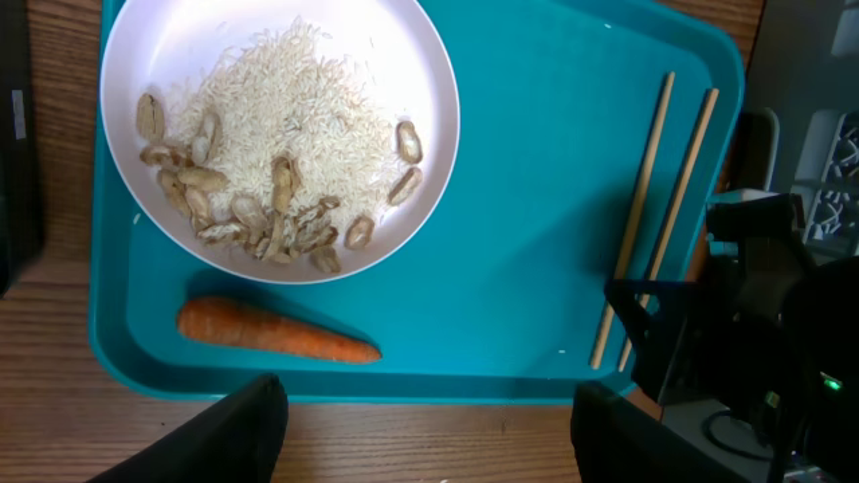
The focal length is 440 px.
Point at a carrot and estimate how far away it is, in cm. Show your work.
Location: (216, 321)
Opposite edges: (179, 315), (360, 341)
Span in pixels = √((360 - 179)² + (341 - 315)²) = 183 px
True span ≈ 11.0 cm
Depth = focal length · true span / span in pixels = 440 · 11.0 / 183 = 26.4 cm
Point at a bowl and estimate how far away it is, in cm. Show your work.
Location: (171, 34)
Opposite edges: (108, 142), (458, 142)
Span in pixels = 458 - 108 = 350 px
True span ≈ 18.4 cm
Depth = focal length · true span / span in pixels = 440 · 18.4 / 350 = 23.1 cm
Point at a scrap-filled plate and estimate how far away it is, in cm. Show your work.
Location: (312, 73)
Opposite edges: (108, 141), (458, 141)
Span in pixels = 458 - 108 = 350 px
True span ≈ 18.4 cm
Depth = focal length · true span / span in pixels = 440 · 18.4 / 350 = 23.1 cm
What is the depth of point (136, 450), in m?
0.28
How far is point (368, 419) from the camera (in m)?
0.33
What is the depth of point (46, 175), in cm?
23.0
